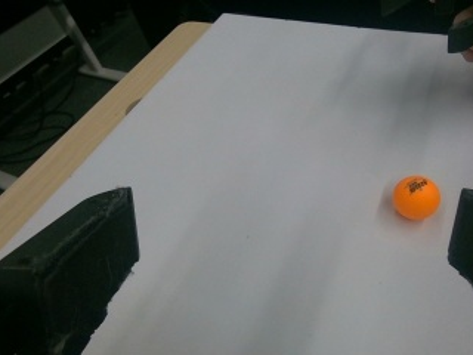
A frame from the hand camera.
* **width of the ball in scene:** 0.040 meters.
